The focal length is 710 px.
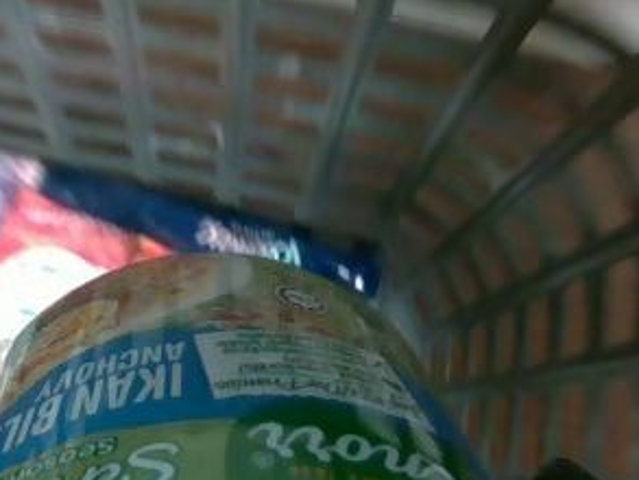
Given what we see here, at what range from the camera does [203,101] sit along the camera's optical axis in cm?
24.0

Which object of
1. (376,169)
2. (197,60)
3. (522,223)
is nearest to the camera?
(197,60)

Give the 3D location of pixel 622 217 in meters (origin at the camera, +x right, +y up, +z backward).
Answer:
(0.086, 0.006, -0.211)

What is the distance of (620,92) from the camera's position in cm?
19.7

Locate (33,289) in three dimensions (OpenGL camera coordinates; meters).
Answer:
(-0.120, -0.021, -0.286)

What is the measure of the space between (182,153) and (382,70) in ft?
0.31

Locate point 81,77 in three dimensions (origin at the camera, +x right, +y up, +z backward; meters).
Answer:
(-0.081, 0.055, -0.234)

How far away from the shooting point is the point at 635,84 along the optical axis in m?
0.19

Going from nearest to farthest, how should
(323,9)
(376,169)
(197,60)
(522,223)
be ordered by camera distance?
(323,9) → (197,60) → (522,223) → (376,169)

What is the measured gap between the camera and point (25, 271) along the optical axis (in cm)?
28.6

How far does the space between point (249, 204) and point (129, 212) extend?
0.174 feet

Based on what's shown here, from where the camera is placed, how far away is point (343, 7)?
194mm

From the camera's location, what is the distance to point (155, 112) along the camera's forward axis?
250 mm

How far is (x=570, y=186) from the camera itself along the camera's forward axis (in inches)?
8.85

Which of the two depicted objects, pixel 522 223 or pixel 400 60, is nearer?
pixel 400 60

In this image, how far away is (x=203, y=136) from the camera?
262mm

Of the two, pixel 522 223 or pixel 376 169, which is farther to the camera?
pixel 376 169

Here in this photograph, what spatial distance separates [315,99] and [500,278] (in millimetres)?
97

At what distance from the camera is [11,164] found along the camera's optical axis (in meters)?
0.30

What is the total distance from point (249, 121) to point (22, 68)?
0.08m

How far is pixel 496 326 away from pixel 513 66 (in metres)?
0.10

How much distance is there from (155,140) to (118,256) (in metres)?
0.06

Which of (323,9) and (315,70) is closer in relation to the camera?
(323,9)
